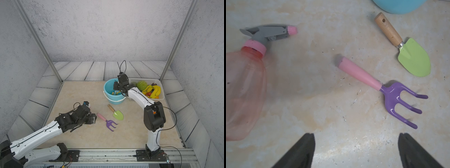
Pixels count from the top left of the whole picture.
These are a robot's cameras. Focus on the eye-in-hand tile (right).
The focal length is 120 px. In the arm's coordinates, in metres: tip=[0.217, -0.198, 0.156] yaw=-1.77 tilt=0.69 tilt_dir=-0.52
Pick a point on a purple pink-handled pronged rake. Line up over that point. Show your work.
Purple pink-handled pronged rake: pixel (394, 97)
Spot straight below the gripper: (335, 111)
Offset right in the image ≈ 0.129 m
Offset up in the image ≈ 0.025 m
Image right, in the arm's axes = (cos(yaw), sin(yaw)) = (cos(-1.77), sin(-1.77)) = (-0.198, -0.980)
Image up, in the arm's axes = (-sin(yaw), cos(yaw)) = (0.980, -0.198)
Move = offset right × image right + offset up × image up = 0.129 × (-0.198, -0.980) + 0.025 × (0.980, -0.198) = (-0.001, -0.131) m
Goal = tip + move = (0.217, -0.198) + (-0.001, -0.131) = (0.216, -0.329) m
Distance to move = √((-0.001)² + (-0.131)²) = 0.131 m
Already lined up (within 0.02 m)? 0.131 ≥ 0.02, so no
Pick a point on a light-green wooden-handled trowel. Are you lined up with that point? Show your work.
Light-green wooden-handled trowel: pixel (414, 58)
Spot straight below the gripper: (335, 111)
Offset right in the image ≈ 0.191 m
Offset up in the image ≈ 0.114 m
Image right, in the arm's axes = (cos(yaw), sin(yaw)) = (cos(-1.77), sin(-1.77)) = (-0.198, -0.980)
Image up, in the arm's axes = (-sin(yaw), cos(yaw)) = (0.980, -0.198)
Move = offset right × image right + offset up × image up = 0.191 × (-0.198, -0.980) + 0.114 × (0.980, -0.198) = (0.074, -0.210) m
Goal = tip + move = (0.217, -0.198) + (0.074, -0.210) = (0.291, -0.408) m
Distance to move = √(0.074² + (-0.210)²) = 0.223 m
Lined up (within 0.02 m)? 0.223 ≥ 0.02, so no
